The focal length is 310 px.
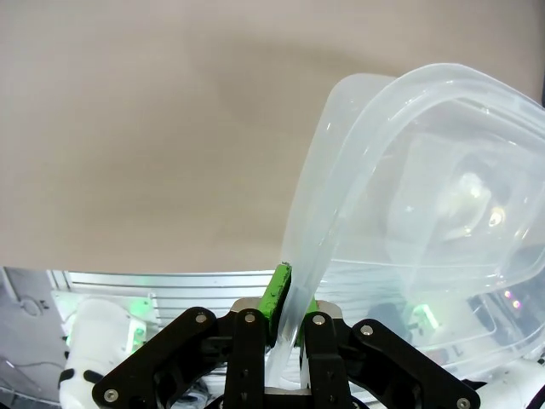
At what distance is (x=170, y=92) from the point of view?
10.94 inches

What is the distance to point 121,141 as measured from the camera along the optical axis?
29.2 centimetres

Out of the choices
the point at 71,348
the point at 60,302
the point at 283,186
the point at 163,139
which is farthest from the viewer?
the point at 60,302

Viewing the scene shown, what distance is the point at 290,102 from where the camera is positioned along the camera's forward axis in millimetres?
302

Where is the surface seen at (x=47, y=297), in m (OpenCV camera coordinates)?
(-1.336, 0.527, 1.434)

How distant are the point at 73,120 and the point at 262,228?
251 mm

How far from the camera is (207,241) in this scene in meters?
0.365

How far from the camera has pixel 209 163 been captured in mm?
320

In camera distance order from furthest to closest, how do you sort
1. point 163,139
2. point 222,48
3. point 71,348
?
point 71,348, point 163,139, point 222,48

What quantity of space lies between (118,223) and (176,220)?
72mm

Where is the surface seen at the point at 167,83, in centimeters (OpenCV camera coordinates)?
(-10.3, -12.3, 27.3)

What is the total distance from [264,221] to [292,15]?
0.754 feet

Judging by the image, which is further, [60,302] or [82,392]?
[60,302]

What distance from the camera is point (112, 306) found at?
55.8 cm

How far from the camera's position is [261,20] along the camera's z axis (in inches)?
10.15

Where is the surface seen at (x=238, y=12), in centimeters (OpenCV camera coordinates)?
(-3.2, -18.6, 25.1)

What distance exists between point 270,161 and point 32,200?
0.299 m

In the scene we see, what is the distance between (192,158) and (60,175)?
160 millimetres

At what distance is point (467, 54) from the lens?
0.970 ft

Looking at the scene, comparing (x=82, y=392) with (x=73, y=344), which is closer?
(x=82, y=392)

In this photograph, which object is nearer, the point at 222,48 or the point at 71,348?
the point at 222,48

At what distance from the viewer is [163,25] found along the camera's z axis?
0.245m

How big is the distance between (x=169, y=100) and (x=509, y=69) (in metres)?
0.445
